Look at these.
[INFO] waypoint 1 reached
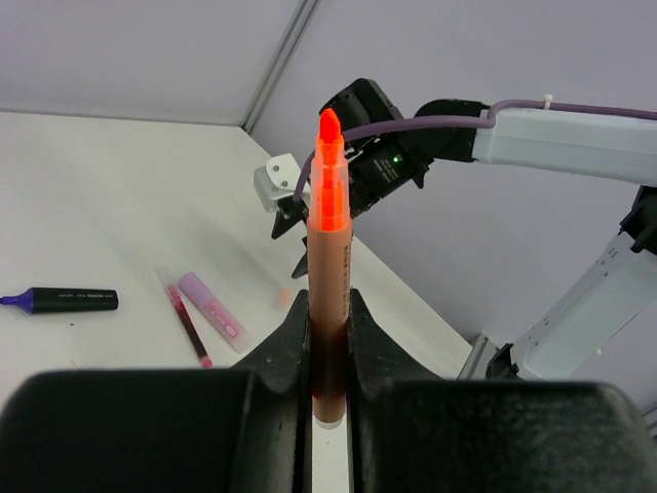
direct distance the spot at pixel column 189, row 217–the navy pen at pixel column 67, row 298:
0.236 meters
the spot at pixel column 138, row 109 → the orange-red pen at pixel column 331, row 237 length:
0.786 meters
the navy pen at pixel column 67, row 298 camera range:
0.384 meters
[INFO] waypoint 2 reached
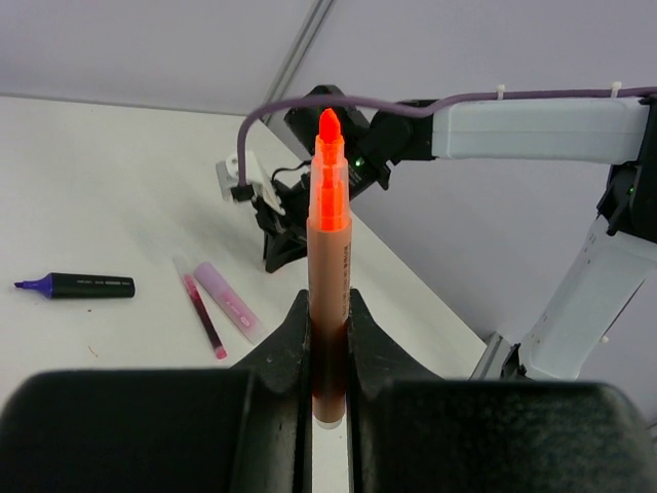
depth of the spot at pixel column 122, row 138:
0.606 meters
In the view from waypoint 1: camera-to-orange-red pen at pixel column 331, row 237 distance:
0.099 meters
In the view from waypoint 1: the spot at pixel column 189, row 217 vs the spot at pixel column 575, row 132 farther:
The spot at pixel column 189, row 217
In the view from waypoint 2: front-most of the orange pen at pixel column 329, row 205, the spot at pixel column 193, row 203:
The orange pen at pixel column 329, row 205
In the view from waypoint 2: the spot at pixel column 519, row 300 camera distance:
0.784 meters
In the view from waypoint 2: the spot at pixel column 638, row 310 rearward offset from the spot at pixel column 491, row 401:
0.643 meters
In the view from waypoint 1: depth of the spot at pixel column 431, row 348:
0.695 meters
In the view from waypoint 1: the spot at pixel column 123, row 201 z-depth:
0.544 meters
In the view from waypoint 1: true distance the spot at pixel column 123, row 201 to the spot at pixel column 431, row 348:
0.535 meters
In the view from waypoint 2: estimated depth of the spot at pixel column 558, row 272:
0.736 meters
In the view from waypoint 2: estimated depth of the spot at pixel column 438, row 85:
0.780 meters
